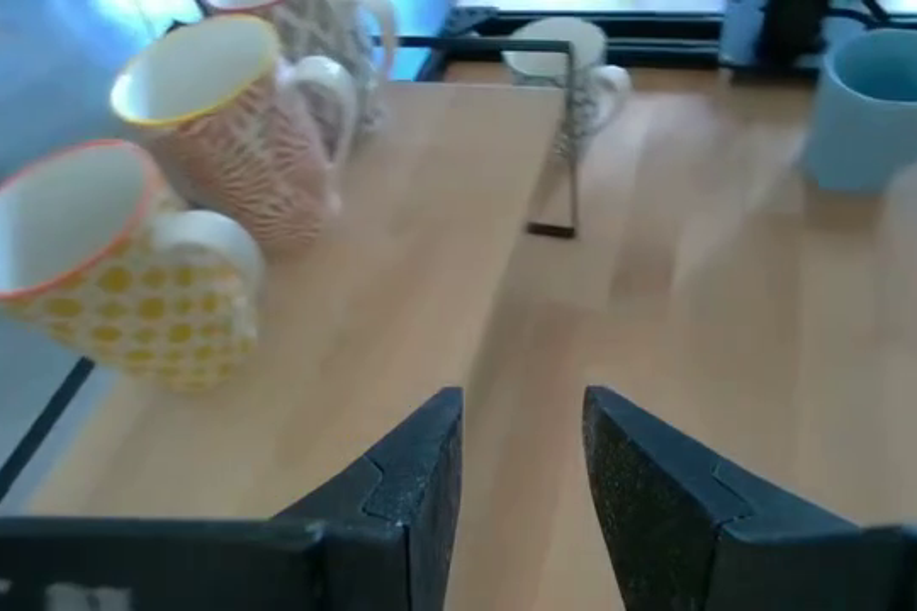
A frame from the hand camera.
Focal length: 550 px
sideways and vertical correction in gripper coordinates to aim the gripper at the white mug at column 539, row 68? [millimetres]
right by 45 mm and up by 89 mm
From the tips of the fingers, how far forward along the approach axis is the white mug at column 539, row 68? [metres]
roughly 0.395 m
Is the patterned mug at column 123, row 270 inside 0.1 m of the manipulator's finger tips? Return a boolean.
false
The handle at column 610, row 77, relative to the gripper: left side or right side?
right
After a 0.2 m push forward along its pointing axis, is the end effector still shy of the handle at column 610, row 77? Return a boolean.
true
